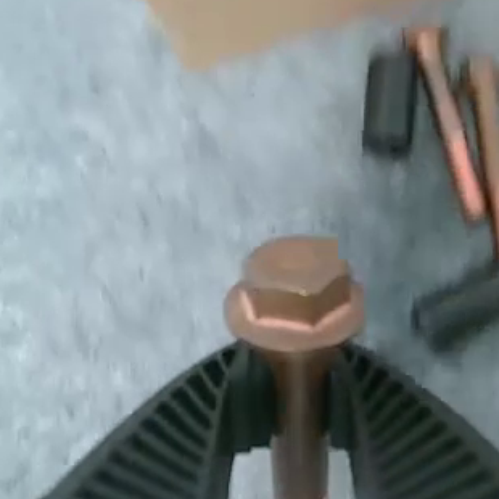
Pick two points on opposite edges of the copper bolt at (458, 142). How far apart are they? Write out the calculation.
True span ≈ 7.3 cm
Endpoints: (421, 28), (483, 216)
Span in pixels = sqrt((483 - 421)^2 + (216 - 28)^2) = 198 px
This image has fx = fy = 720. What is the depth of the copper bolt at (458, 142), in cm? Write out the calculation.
Depth = focal length * true span / span in pixels = 720 * 7.3 / 198 = 26.5 cm
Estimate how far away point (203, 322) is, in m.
0.258
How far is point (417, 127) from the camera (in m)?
0.273
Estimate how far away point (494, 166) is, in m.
0.258
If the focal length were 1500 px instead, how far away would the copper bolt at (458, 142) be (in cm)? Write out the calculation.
Depth = focal length * true span / span in pixels = 1500 * 7.3 / 198 = 55.3 cm
